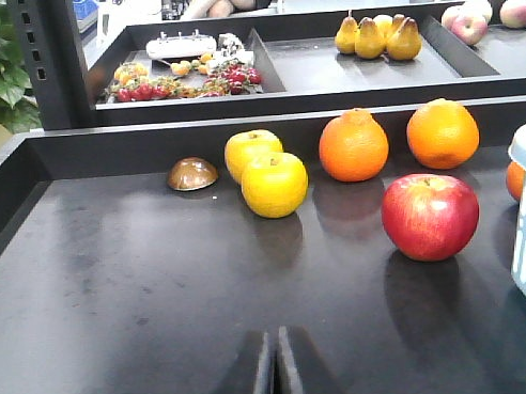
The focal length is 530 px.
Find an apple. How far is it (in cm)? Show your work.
Location: (429, 210)
Edges: (382, 217), (478, 217)
Apparent size = 478 − 382 = 96 px
True size ≈ 9.4 cm
Depth = focal length × true size / apparent size = 530 × 9.4 / 96 = 51.9 cm
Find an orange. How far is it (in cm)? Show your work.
Location: (443, 136)
Edges: (423, 106), (461, 163)
Apparent size = √((461 − 423)² + (163 − 106)²) = 69 px
True size ≈ 9.5 cm
Depth = focal length × true size / apparent size = 530 × 9.5 / 69 = 73.0 cm
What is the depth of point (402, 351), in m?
0.45
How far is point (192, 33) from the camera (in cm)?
140.3
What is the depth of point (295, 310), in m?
0.51
